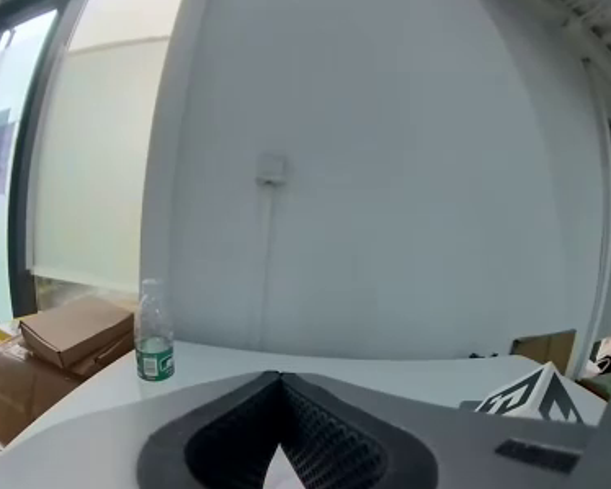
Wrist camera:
Please tell me the depth of the spot at pixel (316, 190) as seen from the camera.
0.692 meters
Please tell me the depth of the spot at pixel (358, 131) as seen from the camera.
0.701 meters
Please tell me the depth of the spot at pixel (307, 288) as seen from the camera.
0.701 meters
Please tell me the depth of the spot at pixel (267, 213) as seen from the camera.
0.675 meters
Please tell me the depth of the spot at pixel (82, 390) as seen from the camera.
0.299 meters
Please tell me the depth of the spot at pixel (497, 329) as seen from the camera.
0.815 meters
Range to the spot at pixel (443, 350)?
0.778 meters
